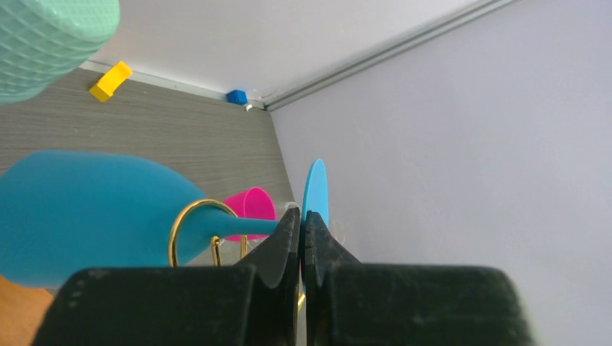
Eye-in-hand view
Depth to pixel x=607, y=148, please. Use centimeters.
64.9 centimeters
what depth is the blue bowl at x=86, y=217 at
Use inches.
5.9 inches
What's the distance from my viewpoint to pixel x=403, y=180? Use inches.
33.0 inches
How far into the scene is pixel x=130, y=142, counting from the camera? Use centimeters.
51.9 centimeters
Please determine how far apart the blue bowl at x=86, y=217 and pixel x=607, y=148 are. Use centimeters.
89.6 centimeters
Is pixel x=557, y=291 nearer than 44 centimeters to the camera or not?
No
